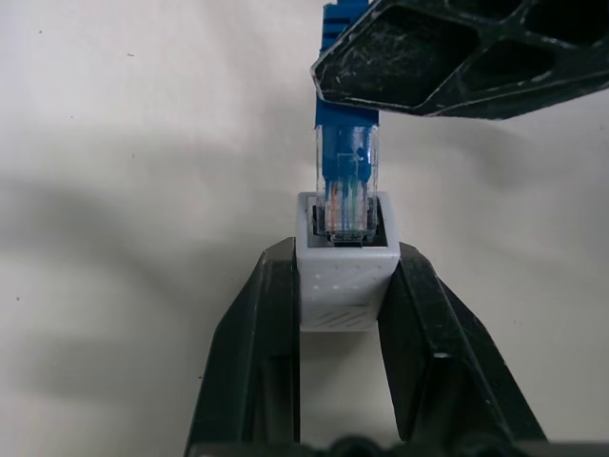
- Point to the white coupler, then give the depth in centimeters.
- (344,287), 8.1 centimetres
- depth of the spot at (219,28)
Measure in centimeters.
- 12.7 centimetres
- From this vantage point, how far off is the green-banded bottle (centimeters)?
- can't see any green-banded bottle
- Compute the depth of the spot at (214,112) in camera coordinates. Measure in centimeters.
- 11.9 centimetres
